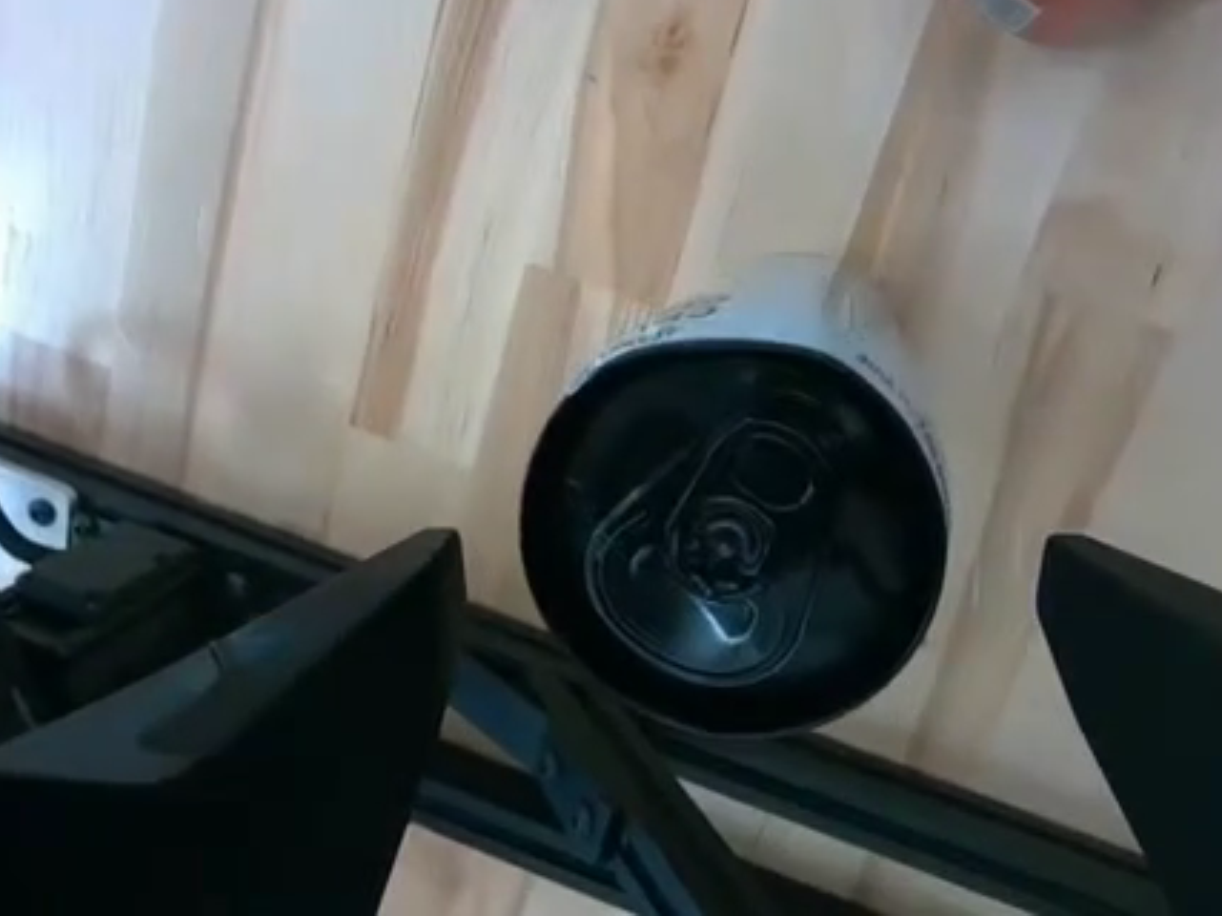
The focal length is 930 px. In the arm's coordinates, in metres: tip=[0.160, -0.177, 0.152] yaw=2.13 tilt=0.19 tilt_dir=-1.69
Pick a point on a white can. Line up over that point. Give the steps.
White can: pixel (736, 542)
Spot straight below the gripper: (759, 545)
Offset right in the image: about -0.003 m
Offset up in the image: about -0.001 m
Image right, in the arm's axes = (cos(yaw), sin(yaw)) = (cos(2.13), sin(2.13)) = (-0.531, 0.848)
Image up, in the arm's axes = (-sin(yaw), cos(yaw)) = (-0.848, -0.531)
Move = offset right * image right + offset up * image up = -0.003 * (-0.531, 0.848) + (-0.001) * (-0.848, -0.531) = (0.002, -0.002) m
Target = tip + move = (0.160, -0.177) + (0.002, -0.002) = (0.162, -0.179) m
Distance to move = sqrt(0.002^2 + (-0.002)^2) = 0.003 m
Lined up before moving (within 0.02 m)? 0.003 < 0.02, so yes
